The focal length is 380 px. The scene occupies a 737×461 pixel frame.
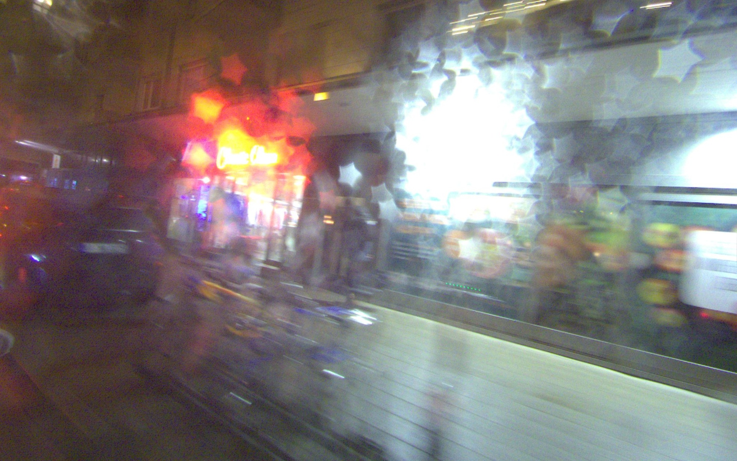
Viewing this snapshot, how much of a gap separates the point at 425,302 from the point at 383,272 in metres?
0.93

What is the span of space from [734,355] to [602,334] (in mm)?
1350

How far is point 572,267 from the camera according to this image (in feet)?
18.4

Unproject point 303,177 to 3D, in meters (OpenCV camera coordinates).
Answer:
(-1.72, -1.58, 9.80)

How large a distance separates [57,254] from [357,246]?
4.09m

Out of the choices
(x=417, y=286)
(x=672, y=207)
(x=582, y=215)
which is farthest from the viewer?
(x=417, y=286)

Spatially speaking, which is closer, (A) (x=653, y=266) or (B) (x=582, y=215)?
(A) (x=653, y=266)

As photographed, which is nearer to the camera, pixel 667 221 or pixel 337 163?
pixel 667 221

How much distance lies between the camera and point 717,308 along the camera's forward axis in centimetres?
467

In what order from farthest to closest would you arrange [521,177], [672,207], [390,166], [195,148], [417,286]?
[195,148]
[390,166]
[417,286]
[521,177]
[672,207]

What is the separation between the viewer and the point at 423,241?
7.11 meters

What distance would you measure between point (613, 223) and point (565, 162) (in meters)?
1.11

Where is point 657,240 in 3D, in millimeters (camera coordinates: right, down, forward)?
(3841, -2, 5066)

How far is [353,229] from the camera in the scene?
21.9 feet

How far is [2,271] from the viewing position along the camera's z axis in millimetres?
4237

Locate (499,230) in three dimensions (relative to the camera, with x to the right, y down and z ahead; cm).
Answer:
(214, -16, 629)

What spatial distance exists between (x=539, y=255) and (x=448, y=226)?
1.59 metres

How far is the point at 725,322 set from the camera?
4.59 m

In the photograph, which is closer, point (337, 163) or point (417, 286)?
point (417, 286)

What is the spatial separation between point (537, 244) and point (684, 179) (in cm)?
194

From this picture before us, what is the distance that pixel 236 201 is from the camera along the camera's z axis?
11.9 meters

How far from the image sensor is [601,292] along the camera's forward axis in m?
5.35

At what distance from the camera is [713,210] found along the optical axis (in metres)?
4.72
